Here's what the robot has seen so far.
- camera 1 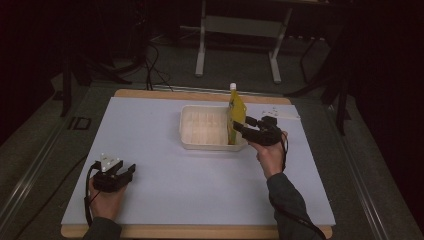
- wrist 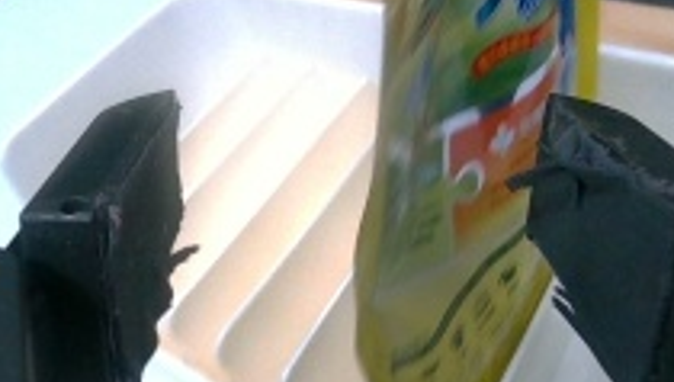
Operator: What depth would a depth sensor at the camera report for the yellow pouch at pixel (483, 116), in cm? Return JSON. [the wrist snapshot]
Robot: {"value_cm": 14}
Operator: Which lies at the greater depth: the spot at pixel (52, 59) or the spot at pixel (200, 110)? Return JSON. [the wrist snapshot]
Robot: {"value": "spot at pixel (52, 59)"}
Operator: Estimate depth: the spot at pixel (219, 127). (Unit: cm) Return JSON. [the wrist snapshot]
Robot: {"value_cm": 32}
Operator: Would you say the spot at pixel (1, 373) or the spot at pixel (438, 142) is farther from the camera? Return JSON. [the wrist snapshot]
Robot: {"value": "spot at pixel (438, 142)"}
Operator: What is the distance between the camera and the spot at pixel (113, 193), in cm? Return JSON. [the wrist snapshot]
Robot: {"value_cm": 8}
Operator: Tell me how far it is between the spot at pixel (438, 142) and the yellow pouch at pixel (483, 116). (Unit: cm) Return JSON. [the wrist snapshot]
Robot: {"value_cm": 1}
